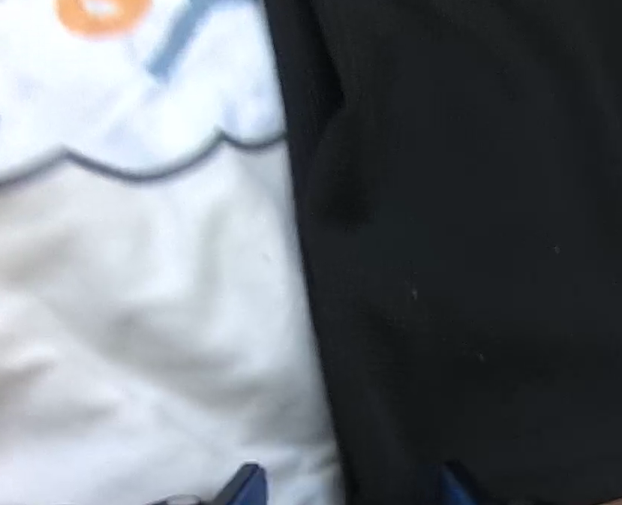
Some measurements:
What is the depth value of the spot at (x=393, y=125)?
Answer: around 17.0 cm
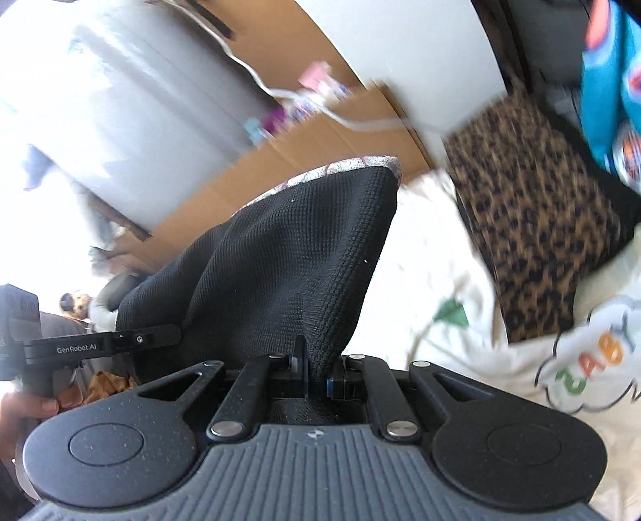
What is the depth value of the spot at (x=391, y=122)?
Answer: around 46.1 cm
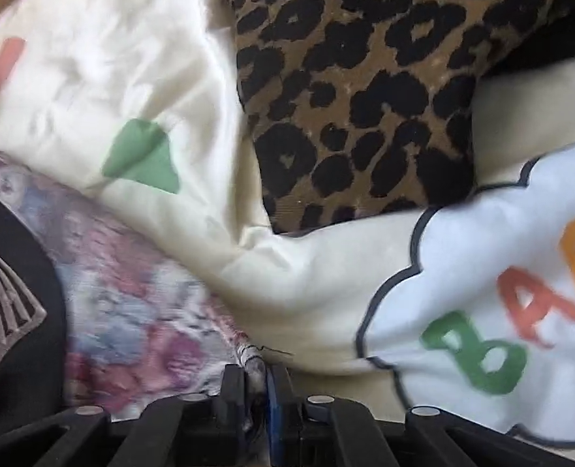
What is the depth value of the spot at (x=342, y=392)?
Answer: around 19.1 cm
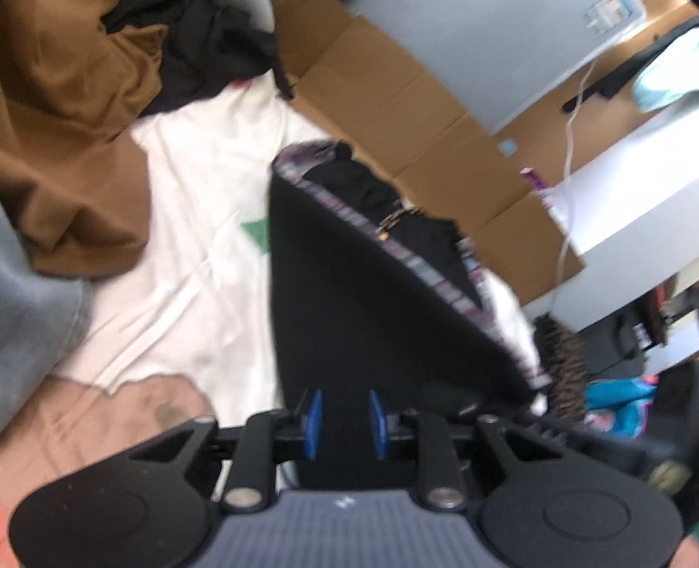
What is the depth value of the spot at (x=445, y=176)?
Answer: around 67.1 cm
